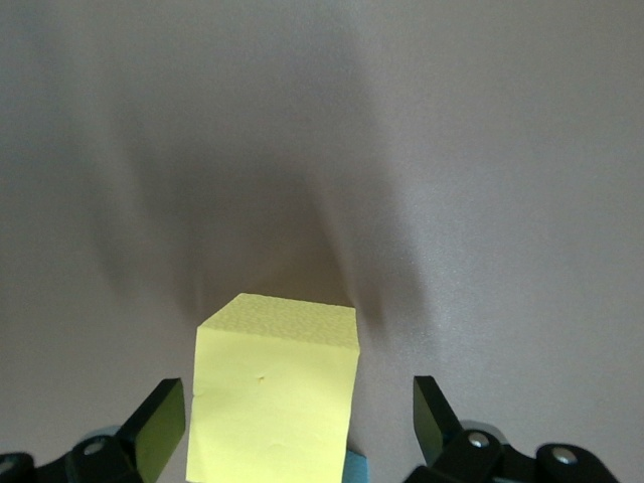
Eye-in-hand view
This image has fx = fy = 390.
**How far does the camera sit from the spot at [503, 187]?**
Roughly 18.7 cm

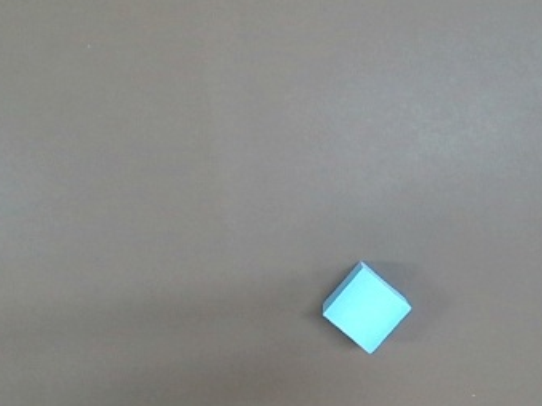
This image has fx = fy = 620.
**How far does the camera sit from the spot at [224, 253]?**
Roughly 64.7 cm

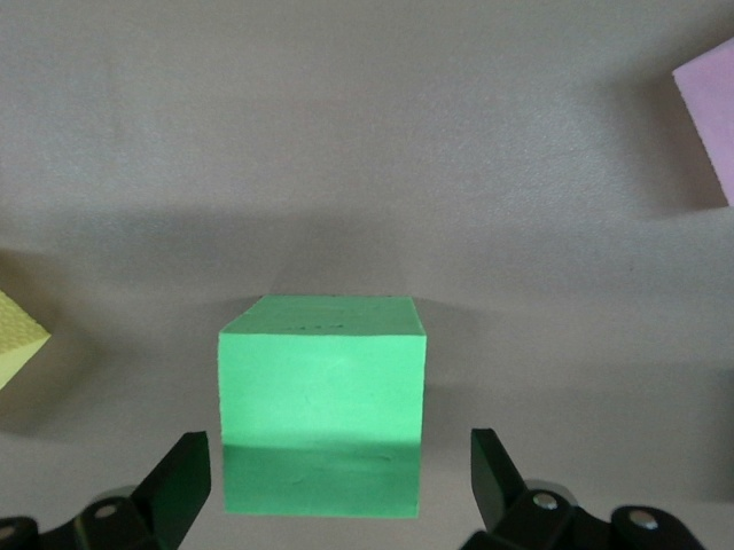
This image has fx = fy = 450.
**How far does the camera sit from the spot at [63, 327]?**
Roughly 19.2 cm

